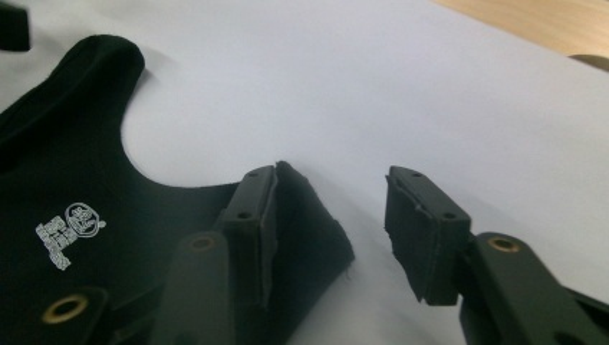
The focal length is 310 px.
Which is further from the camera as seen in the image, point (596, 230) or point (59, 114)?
point (59, 114)

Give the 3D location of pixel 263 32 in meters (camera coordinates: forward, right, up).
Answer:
(0.201, -0.026, 0.090)

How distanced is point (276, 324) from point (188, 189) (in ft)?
0.253

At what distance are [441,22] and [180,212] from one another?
185mm

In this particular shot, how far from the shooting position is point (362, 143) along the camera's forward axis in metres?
0.150

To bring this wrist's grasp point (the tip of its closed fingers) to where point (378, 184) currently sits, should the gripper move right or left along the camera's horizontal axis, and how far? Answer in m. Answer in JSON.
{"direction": "right", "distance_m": 0.024}

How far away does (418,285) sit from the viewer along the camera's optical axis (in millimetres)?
78

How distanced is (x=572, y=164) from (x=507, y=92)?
1.79 inches

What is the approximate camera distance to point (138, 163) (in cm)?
15.6

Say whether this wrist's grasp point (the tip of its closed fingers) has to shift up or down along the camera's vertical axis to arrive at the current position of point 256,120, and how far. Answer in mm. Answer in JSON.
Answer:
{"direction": "up", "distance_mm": 33}

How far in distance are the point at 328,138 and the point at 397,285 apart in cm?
7.3

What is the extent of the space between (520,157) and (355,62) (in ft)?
0.316

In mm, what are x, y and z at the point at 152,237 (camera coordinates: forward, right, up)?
(133, -65, -29)

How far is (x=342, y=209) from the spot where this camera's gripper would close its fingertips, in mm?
24

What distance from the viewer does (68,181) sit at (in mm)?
153

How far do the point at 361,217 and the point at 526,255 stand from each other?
72mm

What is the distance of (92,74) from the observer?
173mm

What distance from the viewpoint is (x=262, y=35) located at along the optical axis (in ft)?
0.656

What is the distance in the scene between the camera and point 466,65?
17.0 cm

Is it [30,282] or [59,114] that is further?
[59,114]

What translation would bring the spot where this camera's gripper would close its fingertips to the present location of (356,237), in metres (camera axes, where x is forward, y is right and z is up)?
(0.014, 0.013, -0.020)

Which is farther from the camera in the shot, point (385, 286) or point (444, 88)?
point (444, 88)

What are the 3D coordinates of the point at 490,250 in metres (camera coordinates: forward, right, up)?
(0.062, 0.038, -0.016)

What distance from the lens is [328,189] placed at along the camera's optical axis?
0.139m

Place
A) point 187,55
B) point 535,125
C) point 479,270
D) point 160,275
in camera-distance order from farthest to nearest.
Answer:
1. point 187,55
2. point 535,125
3. point 160,275
4. point 479,270

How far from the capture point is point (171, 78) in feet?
0.612

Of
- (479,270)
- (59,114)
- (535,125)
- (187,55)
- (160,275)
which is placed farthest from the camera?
(187,55)
